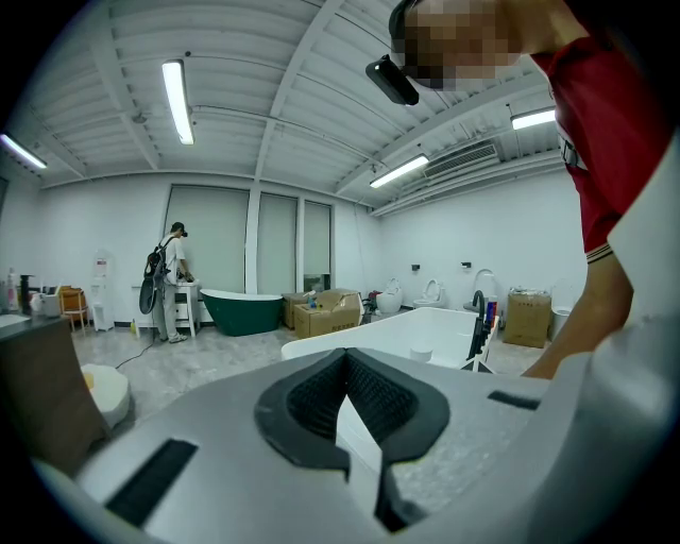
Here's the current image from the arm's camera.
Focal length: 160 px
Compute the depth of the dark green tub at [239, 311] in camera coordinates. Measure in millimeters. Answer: 2124 mm
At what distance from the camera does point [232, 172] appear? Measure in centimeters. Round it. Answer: 246 cm
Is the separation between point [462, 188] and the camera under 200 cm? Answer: no
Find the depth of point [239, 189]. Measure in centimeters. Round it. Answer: 284 cm
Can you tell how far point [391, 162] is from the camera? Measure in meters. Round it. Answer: 2.69 m
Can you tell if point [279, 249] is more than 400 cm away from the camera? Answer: no
